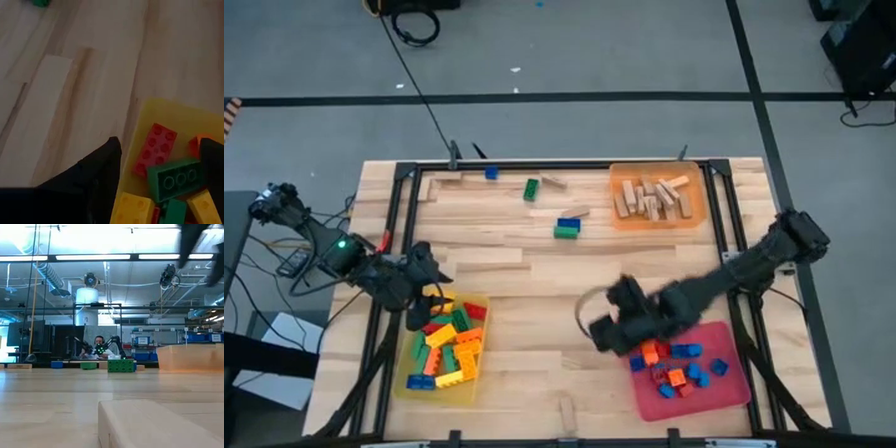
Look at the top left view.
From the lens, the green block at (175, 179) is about 200 millimetres away.
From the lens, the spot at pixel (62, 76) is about 297 millimetres away.
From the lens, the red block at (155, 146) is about 228 millimetres away.
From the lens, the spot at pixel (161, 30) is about 322 millimetres away.
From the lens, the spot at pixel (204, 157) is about 92 millimetres away.
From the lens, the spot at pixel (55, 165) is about 252 millimetres away.
